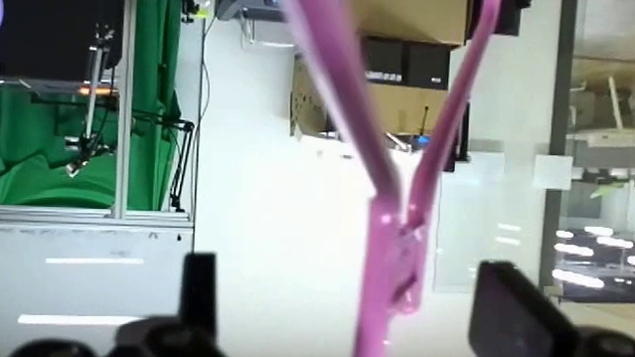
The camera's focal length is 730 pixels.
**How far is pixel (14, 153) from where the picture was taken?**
381.1 centimeters or so.

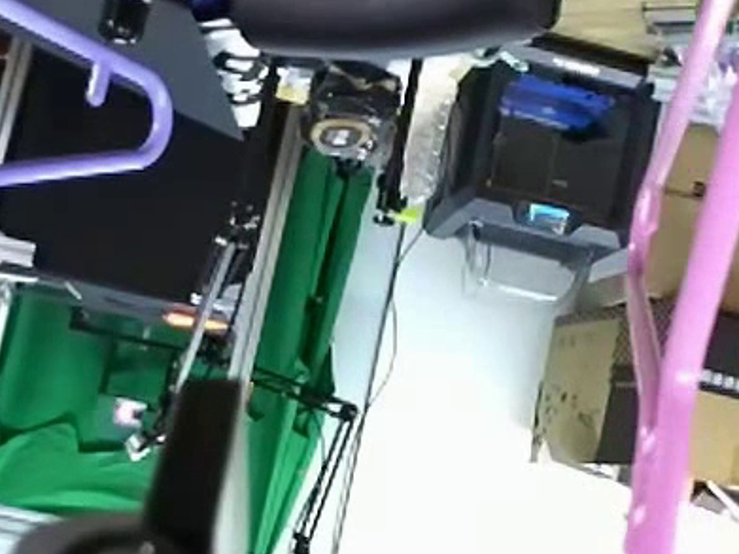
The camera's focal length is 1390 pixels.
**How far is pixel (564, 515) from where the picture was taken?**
436.7 centimeters or so.

